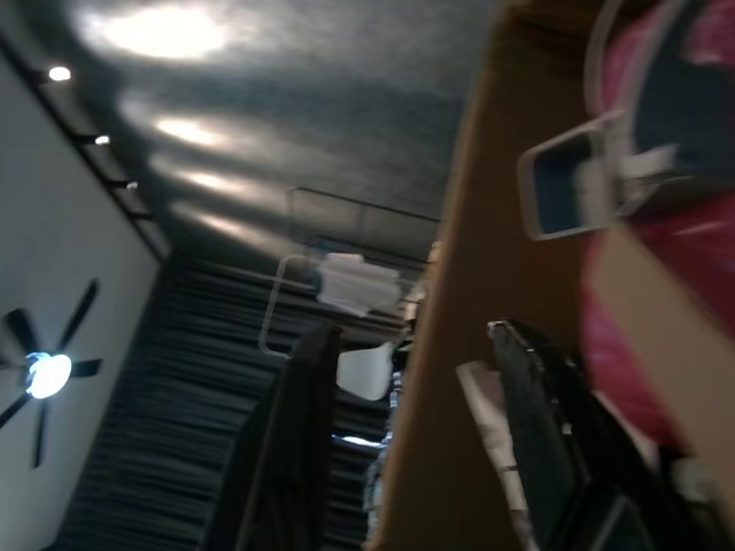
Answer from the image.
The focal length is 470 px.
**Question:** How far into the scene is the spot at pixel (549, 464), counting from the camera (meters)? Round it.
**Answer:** 0.07 meters

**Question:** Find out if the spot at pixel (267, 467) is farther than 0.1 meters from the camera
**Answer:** Nope

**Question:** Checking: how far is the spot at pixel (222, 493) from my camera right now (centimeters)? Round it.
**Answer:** 6 centimeters

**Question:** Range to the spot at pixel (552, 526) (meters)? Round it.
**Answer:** 0.07 meters

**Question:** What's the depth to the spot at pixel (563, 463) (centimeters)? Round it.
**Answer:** 7 centimeters

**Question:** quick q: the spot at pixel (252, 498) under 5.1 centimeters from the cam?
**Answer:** Nope

